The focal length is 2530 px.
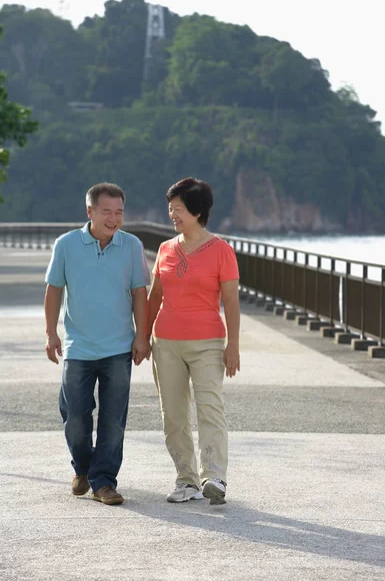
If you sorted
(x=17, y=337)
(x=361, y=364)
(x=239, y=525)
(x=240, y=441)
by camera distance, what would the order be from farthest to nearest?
1. (x=17, y=337)
2. (x=361, y=364)
3. (x=240, y=441)
4. (x=239, y=525)

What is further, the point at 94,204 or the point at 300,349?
the point at 300,349

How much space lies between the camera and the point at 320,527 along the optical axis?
10.8 metres

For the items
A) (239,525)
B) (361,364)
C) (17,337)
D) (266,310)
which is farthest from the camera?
(266,310)

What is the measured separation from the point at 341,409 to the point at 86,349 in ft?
22.7

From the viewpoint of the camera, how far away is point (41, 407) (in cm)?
1831

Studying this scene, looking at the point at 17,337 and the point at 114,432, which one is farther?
the point at 17,337

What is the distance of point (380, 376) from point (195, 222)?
11.7m

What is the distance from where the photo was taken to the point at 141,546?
33.0 feet

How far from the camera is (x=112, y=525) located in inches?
426

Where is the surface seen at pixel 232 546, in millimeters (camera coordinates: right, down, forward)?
(160, 1027, 10118)

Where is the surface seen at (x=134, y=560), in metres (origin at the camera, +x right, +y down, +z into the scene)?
(-0.22, 1.03, 9.62)

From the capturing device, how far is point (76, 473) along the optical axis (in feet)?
40.0

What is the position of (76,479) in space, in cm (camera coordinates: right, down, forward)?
(-56, 91, 1210)

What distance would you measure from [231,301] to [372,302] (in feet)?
56.0

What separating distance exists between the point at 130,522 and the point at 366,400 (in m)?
8.80

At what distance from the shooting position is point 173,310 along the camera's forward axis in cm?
1178

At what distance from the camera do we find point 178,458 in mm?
12043

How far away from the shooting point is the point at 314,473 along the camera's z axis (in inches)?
524

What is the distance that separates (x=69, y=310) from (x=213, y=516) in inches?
51.1

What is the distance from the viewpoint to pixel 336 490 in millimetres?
12436

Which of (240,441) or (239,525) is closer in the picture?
(239,525)

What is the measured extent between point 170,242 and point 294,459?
2.56m
